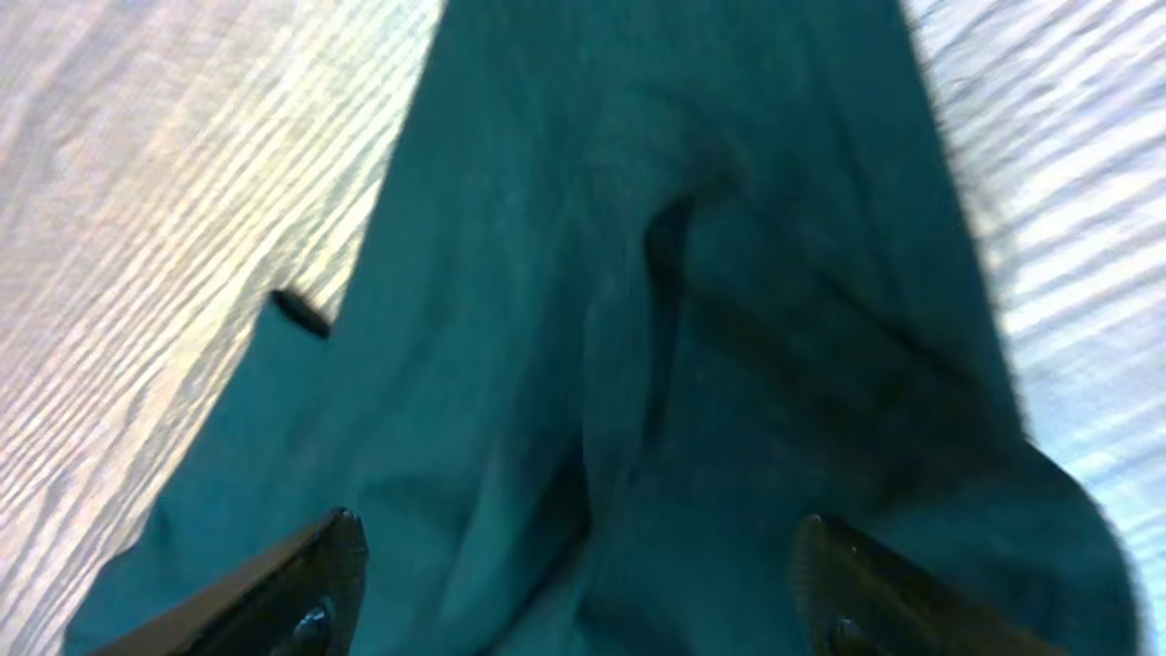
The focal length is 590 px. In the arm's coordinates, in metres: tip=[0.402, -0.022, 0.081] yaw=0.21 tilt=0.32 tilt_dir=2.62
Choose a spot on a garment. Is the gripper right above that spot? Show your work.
Garment: at (658, 356)
Going straight down, the gripper lands at: (645, 389)
Error right in the image ≈ 0.003 m
Error up in the image ≈ 0.010 m
Image right, in the arm's axes = (cos(yaw), sin(yaw)) = (cos(0.21), sin(0.21)) = (0.978, 0.208)
Image up, in the arm's axes = (-sin(yaw), cos(yaw)) = (-0.208, 0.978)
Move = error right × image right + error up × image up = 0.003 × (0.978, 0.208) + 0.010 × (-0.208, 0.978) = (0.001, 0.010) m
Target = tip + move = (0.402, -0.022) + (0.001, 0.010) = (0.403, -0.012) m
Length of the move = √(0.001² + 0.010²) = 0.010 m
Lined up (within 0.02 m)? 0.010 < 0.02, so yes
